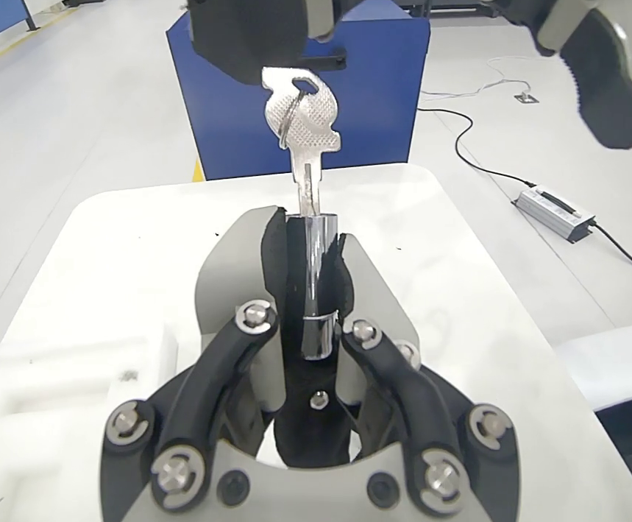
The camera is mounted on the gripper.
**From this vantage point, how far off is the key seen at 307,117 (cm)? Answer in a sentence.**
The key seen at 307,117 sits 11.3 cm from the camera.

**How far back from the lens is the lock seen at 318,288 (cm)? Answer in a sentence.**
From where the picture was taken, the lock seen at 318,288 is about 10.9 cm away.

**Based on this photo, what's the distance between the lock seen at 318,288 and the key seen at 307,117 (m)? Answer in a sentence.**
The actual distance between the lock seen at 318,288 and the key seen at 307,117 is close to 0.056 m.

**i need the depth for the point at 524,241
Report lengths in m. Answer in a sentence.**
Relative to the camera, the point at 524,241 sits at a depth of 1.366 m.

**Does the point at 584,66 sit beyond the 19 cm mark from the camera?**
No.

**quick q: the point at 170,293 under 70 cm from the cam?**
Yes.

